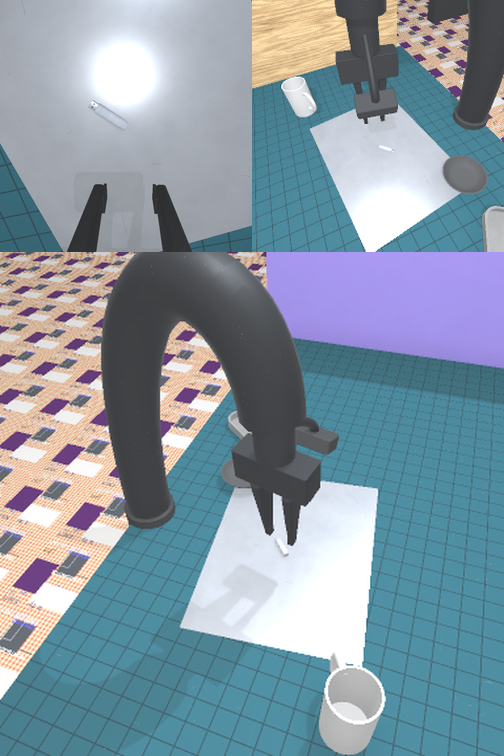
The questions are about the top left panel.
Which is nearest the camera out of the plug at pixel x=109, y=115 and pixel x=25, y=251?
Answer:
the plug at pixel x=109, y=115
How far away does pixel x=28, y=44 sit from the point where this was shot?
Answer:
18.2 centimetres
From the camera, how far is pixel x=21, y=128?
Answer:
20.5 centimetres
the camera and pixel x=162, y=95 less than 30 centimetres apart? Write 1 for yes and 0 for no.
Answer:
1
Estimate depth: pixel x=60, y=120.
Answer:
20.2 centimetres
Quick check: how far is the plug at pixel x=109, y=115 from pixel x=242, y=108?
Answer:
13.0 centimetres
